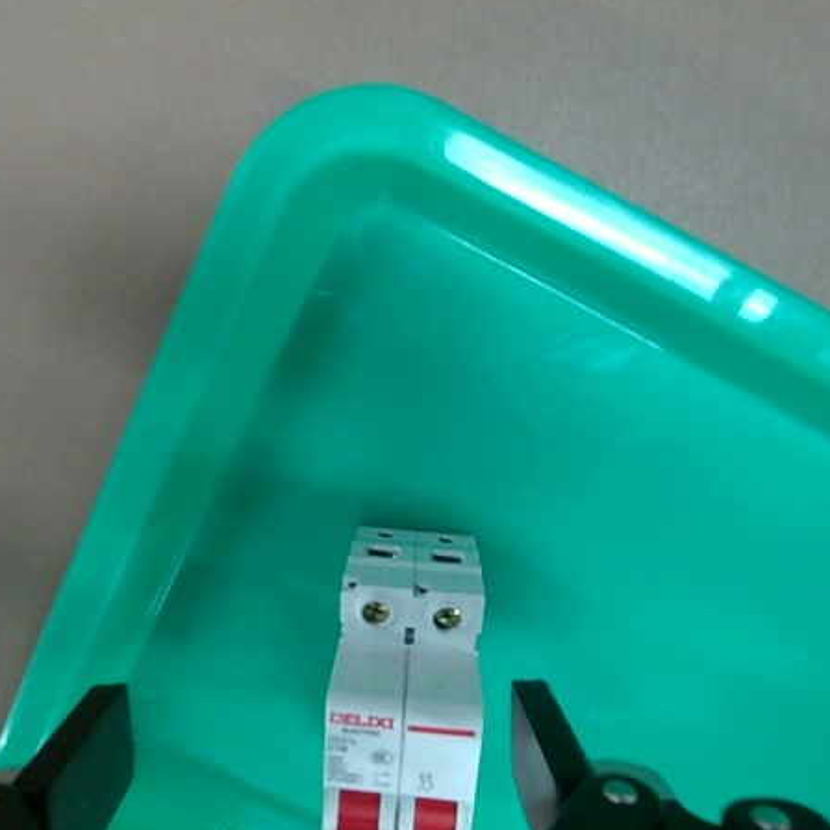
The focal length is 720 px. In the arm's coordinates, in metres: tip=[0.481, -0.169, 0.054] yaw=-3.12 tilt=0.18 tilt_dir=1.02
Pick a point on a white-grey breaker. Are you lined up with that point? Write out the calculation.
White-grey breaker: pixel (401, 725)
Going straight down, the gripper lands at: (320, 701)
Gap right in the image ≈ 0.019 m
Gap up in the image ≈ 0.000 m
Image right, in the arm's axes = (cos(yaw), sin(yaw)) = (cos(-3.12), sin(-3.12)) = (-1.000, -0.022)
Image up, in the arm's axes = (-sin(yaw), cos(yaw)) = (0.022, -1.000)
Move = gap right × image right + gap up × image up = 0.019 × (-1.000, -0.022) + 0.000 × (0.022, -1.000) = (-0.019, 0.000) m
Target = tip + move = (0.481, -0.169) + (-0.019, 0.000) = (0.462, -0.169) m
Length of the move = √((-0.019)² + 0.000²) = 0.019 m
Lined up (within 0.02 m)? 0.019 < 0.02, so yes
